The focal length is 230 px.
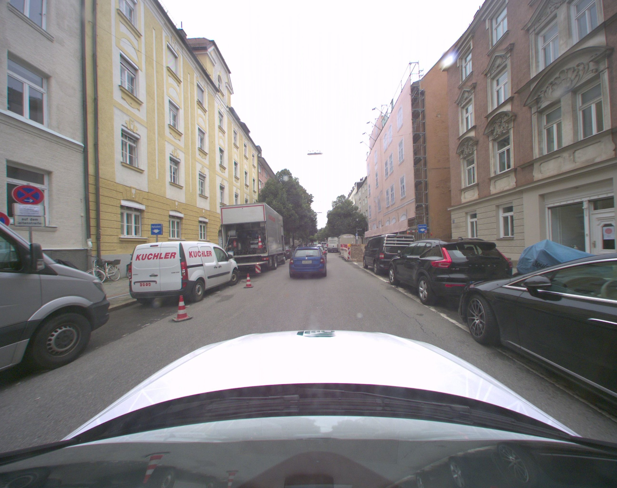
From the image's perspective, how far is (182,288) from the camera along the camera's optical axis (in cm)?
615

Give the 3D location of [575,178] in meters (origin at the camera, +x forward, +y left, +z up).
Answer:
(8.44, -9.60, 2.31)

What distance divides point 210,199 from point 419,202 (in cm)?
1946

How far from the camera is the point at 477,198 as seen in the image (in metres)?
13.8

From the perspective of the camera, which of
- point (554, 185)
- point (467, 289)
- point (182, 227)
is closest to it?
point (467, 289)

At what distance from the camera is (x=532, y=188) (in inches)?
400

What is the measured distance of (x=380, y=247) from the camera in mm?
11038

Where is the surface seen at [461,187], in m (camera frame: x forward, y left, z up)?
(15.45, -9.92, 3.66)

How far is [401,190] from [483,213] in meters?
10.2

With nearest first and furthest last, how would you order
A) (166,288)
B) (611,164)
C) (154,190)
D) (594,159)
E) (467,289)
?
(467,289), (166,288), (611,164), (594,159), (154,190)

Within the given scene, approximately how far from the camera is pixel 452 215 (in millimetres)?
16487

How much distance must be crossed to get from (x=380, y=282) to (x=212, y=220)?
56.8 ft

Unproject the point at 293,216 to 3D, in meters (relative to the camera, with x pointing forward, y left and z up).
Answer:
(29.73, 2.55, 3.39)

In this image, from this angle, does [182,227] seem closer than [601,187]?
No

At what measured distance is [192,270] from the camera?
651cm

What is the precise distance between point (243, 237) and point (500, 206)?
1453 cm

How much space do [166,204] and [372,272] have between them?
13445mm

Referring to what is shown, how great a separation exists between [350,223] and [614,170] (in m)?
37.7

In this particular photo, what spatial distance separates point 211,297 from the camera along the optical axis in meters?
7.17

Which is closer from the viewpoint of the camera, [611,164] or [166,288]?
[166,288]

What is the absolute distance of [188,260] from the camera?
640 cm

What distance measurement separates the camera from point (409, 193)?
20986 mm

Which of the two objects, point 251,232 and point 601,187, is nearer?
point 601,187
